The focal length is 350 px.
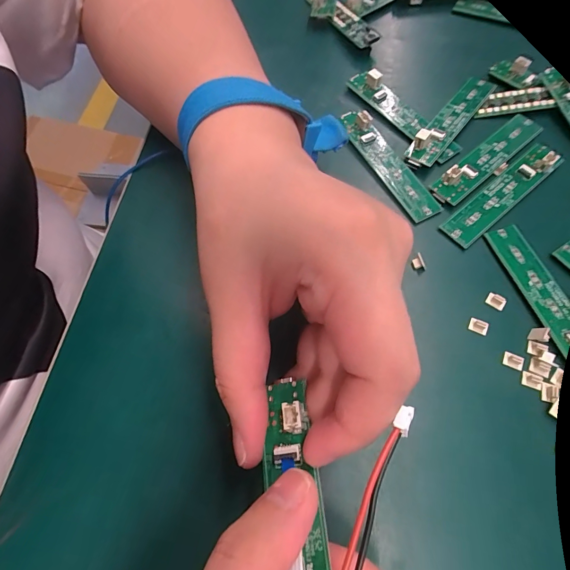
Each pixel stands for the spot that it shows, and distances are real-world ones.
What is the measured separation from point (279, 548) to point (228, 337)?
57 millimetres

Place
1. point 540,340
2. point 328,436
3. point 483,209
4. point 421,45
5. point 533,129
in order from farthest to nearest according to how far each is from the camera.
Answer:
point 421,45 → point 533,129 → point 483,209 → point 540,340 → point 328,436

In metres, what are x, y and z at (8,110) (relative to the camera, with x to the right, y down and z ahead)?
(-0.121, -0.076, 0.155)

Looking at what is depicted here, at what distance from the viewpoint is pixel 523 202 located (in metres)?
0.185

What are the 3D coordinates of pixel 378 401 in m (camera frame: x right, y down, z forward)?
(0.023, 0.029, 0.088)

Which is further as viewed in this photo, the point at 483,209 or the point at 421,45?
the point at 421,45

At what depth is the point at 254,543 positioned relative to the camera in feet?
0.284

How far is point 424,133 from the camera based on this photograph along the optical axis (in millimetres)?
193

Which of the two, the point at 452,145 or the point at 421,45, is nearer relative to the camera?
the point at 452,145

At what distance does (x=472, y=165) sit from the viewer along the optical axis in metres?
0.192

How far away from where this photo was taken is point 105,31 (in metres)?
0.193

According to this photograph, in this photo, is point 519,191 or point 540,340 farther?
point 519,191

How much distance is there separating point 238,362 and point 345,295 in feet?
0.137

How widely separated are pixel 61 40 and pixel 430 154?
0.226 metres

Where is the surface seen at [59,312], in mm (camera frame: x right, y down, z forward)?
(-132, 16, 207)

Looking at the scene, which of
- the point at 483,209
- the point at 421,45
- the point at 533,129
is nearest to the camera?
the point at 483,209

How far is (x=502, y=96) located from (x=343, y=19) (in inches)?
4.64

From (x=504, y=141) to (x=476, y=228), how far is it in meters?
0.063

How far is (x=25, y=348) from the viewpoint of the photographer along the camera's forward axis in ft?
0.599

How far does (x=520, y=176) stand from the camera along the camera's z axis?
7.45 inches

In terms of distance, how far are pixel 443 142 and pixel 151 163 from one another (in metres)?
0.168

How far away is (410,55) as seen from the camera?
0.762ft

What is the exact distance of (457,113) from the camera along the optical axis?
208 mm
